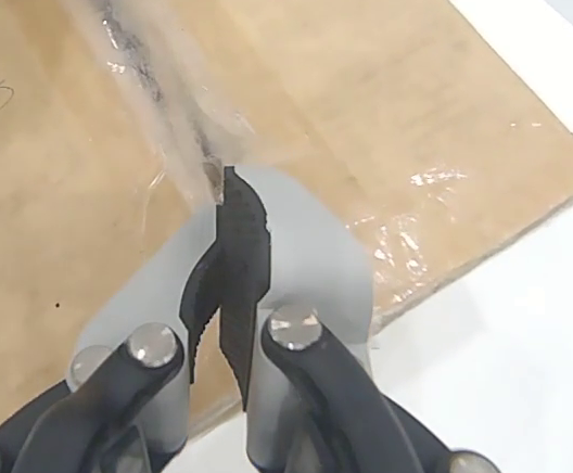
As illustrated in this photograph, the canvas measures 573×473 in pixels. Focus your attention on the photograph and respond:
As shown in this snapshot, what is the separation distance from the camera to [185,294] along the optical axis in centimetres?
9.9

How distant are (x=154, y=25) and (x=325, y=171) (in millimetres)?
96

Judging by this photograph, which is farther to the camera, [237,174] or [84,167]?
[84,167]

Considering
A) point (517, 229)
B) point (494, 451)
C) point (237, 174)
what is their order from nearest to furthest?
point (237, 174) < point (517, 229) < point (494, 451)

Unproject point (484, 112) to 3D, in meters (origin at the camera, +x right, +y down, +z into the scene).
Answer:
(0.076, -0.049, 0.205)

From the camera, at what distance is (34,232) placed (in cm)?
19.3

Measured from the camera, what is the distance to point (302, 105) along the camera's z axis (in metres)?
0.20

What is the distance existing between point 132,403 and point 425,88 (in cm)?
17.3

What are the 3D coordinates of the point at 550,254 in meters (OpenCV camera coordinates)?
(0.175, 0.011, 0.361)

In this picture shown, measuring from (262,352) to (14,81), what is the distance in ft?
0.60

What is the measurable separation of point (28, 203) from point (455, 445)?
0.28 metres

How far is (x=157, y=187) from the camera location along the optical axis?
195 millimetres

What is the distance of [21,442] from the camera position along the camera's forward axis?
0.249 ft

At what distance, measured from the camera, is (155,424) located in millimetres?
84

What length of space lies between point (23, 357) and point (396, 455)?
0.16 m

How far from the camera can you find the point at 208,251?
10.9cm

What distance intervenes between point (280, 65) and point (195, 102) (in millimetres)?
38

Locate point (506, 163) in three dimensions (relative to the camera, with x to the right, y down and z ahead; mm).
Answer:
(81, -28, 198)

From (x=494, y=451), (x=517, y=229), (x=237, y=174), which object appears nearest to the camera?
(x=237, y=174)

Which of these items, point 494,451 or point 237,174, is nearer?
point 237,174

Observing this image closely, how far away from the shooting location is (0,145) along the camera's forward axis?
0.659 feet

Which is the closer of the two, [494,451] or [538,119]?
[538,119]

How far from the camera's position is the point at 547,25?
403 mm
